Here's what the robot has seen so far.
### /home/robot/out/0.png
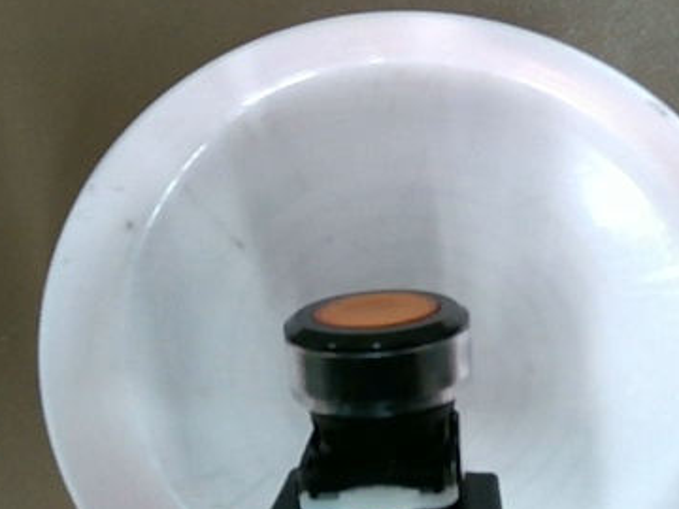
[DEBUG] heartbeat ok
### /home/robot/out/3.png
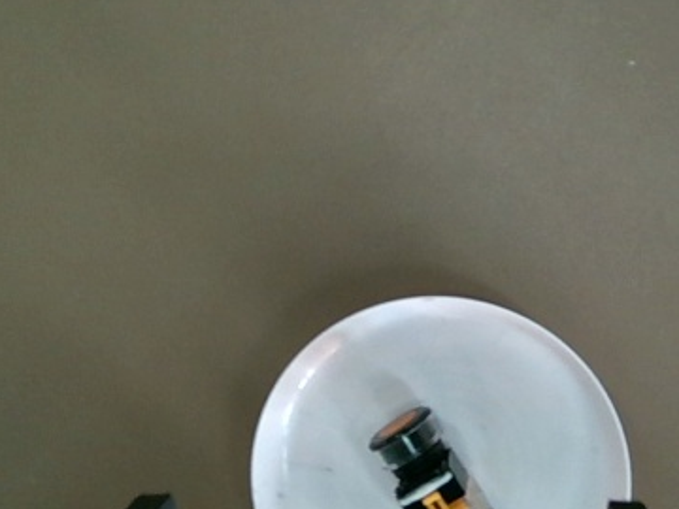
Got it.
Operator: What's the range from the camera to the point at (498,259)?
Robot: 352 mm
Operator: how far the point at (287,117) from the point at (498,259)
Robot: 125 mm
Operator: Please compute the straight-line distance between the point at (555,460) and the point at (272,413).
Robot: 142 mm
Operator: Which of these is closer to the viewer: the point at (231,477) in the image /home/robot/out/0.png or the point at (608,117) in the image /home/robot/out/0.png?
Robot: The point at (608,117) in the image /home/robot/out/0.png
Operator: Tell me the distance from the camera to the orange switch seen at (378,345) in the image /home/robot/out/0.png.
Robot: 130 mm
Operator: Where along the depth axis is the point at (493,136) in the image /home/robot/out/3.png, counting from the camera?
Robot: 347 mm
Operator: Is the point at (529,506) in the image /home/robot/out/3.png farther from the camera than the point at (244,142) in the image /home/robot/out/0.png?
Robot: Yes
